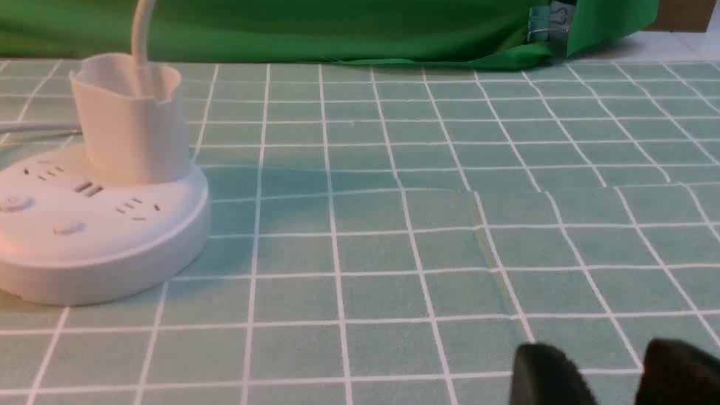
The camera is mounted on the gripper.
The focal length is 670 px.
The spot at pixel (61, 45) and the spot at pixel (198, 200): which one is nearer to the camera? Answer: the spot at pixel (198, 200)
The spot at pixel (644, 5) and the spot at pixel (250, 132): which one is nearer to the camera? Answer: the spot at pixel (250, 132)
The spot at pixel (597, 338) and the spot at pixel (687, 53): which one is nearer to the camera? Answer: the spot at pixel (597, 338)
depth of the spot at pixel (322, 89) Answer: 58.6 cm
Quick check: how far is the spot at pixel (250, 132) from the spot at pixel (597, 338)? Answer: 29.3 cm
